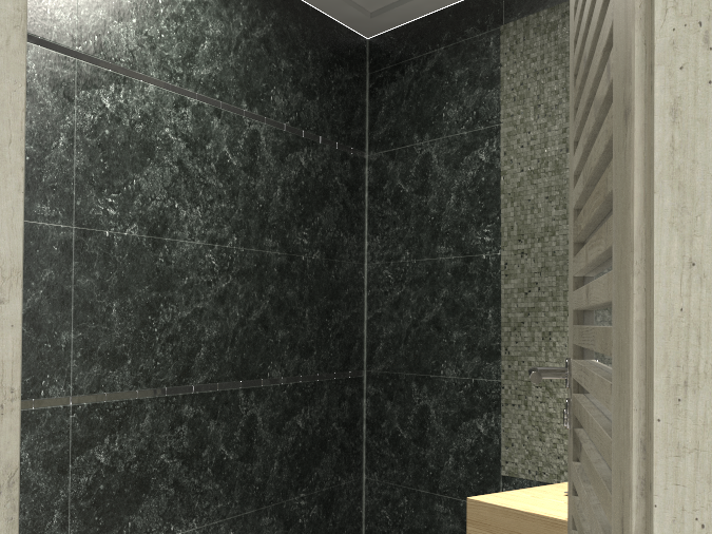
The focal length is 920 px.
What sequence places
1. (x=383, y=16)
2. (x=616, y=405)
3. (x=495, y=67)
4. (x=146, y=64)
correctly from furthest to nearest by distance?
(x=383, y=16)
(x=495, y=67)
(x=146, y=64)
(x=616, y=405)

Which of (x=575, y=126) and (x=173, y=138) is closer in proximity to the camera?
(x=575, y=126)

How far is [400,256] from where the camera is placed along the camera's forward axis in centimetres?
456

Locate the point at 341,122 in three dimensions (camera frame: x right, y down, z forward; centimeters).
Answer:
(-6, -71, 462)

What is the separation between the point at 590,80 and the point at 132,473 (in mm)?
2464

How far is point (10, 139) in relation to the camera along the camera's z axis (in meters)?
1.59

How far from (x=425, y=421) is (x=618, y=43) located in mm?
3473

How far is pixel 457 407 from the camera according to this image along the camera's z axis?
4.14m

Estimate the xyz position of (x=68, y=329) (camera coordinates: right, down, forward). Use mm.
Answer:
(-918, 205, 3098)

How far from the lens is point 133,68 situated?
3.39m

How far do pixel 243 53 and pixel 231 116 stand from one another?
0.29 meters

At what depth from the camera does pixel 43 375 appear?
301 centimetres

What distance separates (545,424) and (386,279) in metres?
1.29

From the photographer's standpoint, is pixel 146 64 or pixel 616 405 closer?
pixel 616 405

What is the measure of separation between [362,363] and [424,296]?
0.59 meters

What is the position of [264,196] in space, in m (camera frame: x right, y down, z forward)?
(-0.39, -0.30, 4.05)

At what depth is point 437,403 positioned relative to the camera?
4264 millimetres

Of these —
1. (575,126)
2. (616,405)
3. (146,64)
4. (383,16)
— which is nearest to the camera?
(616,405)

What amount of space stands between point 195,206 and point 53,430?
1.03m

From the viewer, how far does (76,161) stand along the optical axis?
10.3 feet

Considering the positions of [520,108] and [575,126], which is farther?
[520,108]

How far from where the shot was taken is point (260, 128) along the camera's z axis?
4036mm

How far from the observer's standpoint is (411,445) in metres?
4.41
